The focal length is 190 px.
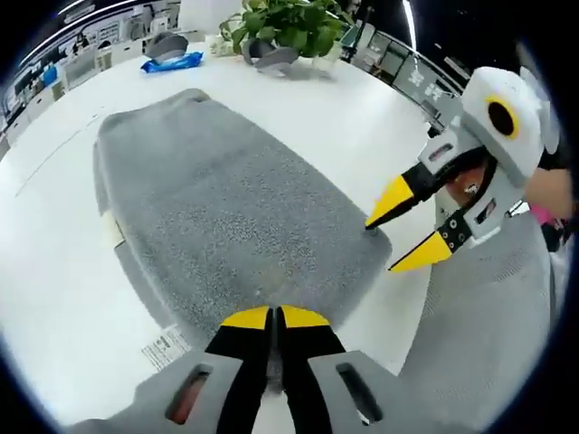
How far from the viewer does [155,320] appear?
4.02 inches

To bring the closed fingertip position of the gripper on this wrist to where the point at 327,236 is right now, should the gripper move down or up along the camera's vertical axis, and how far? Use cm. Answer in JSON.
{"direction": "up", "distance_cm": 3.7}

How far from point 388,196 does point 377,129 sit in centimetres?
32.6

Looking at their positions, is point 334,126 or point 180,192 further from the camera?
point 334,126

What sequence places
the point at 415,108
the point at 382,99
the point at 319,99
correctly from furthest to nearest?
the point at 415,108 → the point at 382,99 → the point at 319,99

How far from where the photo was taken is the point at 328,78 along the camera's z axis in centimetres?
51.8

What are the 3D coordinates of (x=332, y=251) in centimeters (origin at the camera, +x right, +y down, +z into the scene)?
(4.2, 2.6, 15.6)

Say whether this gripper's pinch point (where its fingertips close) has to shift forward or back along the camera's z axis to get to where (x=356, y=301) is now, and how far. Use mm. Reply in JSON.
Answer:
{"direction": "forward", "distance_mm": 24}

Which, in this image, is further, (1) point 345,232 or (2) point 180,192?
(1) point 345,232

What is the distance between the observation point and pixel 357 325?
0.455ft

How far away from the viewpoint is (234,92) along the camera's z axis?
0.288 meters

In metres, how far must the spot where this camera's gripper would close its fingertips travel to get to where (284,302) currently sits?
0.008

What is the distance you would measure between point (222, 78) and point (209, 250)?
39.2cm

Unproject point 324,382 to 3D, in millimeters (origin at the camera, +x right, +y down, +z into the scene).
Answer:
(13, 51, 44)

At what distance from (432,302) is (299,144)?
271mm

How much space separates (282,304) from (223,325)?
0.180 ft

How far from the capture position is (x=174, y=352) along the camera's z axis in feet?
0.311

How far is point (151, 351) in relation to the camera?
8.9cm

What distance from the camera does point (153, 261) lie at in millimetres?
114

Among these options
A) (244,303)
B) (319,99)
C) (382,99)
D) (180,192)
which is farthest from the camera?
(382,99)

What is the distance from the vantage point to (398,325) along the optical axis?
14.6cm

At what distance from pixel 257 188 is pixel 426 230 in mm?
253

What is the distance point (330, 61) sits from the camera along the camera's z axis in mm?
477

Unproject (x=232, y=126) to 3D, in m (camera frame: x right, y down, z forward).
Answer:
(-0.060, -0.114, 0.208)

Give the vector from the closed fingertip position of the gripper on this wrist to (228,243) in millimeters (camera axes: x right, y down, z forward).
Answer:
(-37, -34, 11)

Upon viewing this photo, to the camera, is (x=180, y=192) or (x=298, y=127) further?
(x=298, y=127)

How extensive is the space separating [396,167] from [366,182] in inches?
4.56
